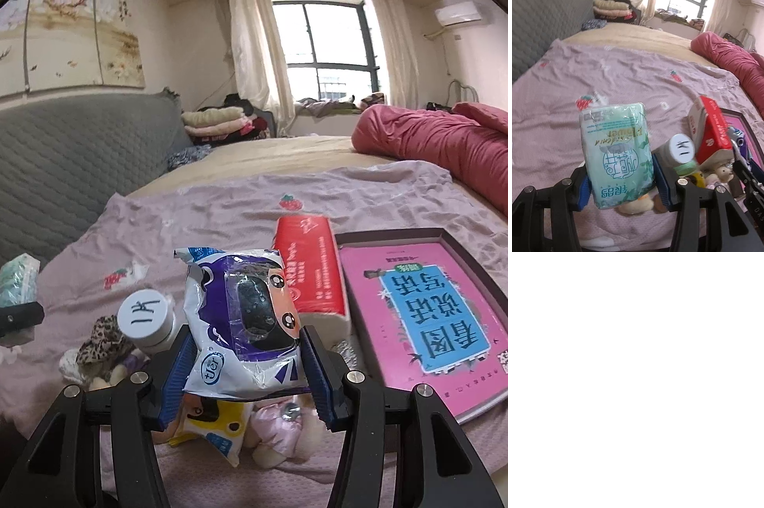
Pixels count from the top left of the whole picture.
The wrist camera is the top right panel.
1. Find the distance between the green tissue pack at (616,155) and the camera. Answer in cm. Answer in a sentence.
Looking through the camera, the green tissue pack at (616,155) is about 9.0 centimeters away.
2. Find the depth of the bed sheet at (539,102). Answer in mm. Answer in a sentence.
The distance from the camera to the bed sheet at (539,102) is 323 millimeters.
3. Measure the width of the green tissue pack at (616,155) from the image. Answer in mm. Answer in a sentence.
Side to side, the width of the green tissue pack at (616,155) is about 48 millimeters.
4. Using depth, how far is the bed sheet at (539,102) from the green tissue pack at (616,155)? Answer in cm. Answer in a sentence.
In the real scene, the bed sheet at (539,102) and the green tissue pack at (616,155) are separated by 34.0 centimeters, point to point.
